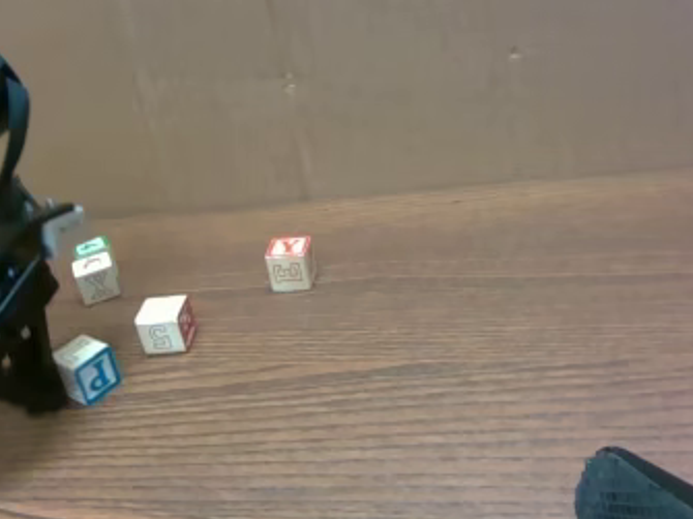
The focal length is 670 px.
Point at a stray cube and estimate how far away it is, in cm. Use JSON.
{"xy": [166, 319], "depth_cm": 44.9}
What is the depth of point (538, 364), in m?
0.375
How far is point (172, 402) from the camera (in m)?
0.414
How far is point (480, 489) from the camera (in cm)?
30.9
